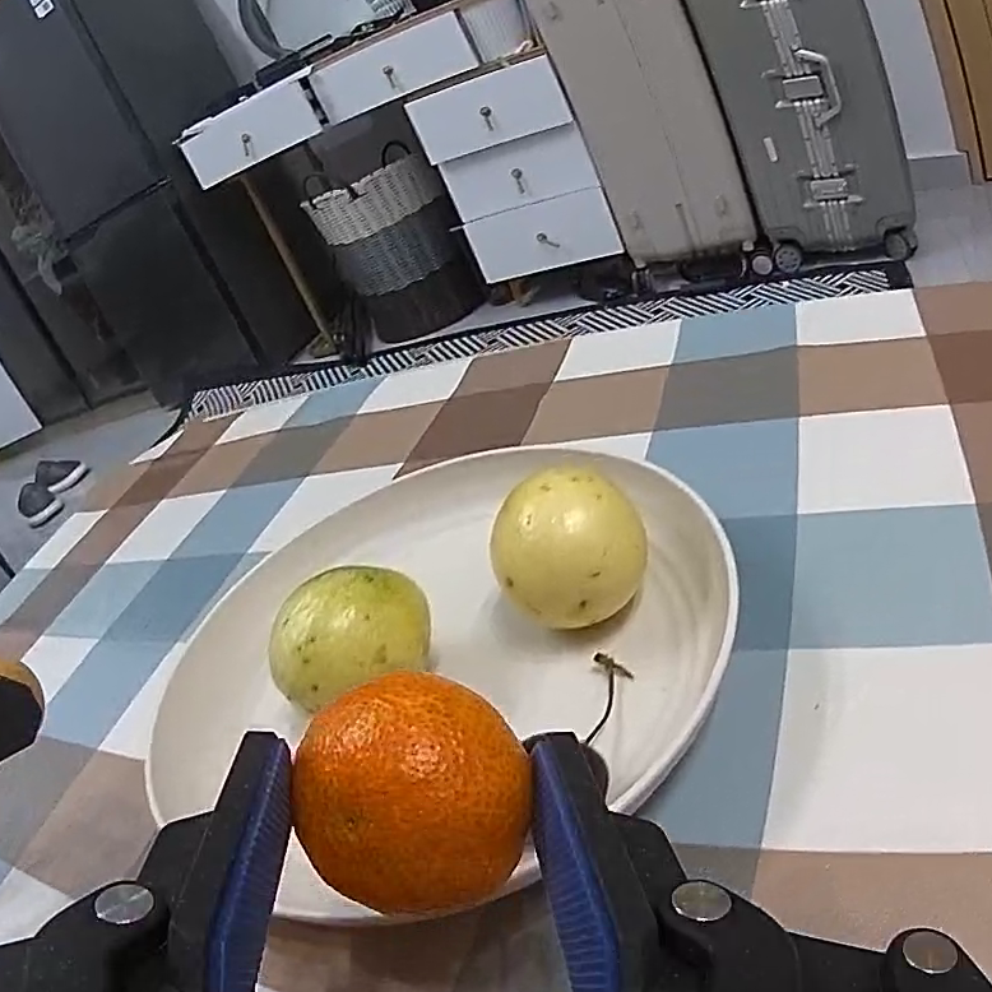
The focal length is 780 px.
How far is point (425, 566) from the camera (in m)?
0.331
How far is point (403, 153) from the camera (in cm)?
206.2
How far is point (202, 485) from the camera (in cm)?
53.6
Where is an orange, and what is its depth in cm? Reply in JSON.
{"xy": [409, 773], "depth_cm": 12.0}
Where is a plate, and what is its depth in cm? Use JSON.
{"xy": [423, 525], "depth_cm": 34.6}
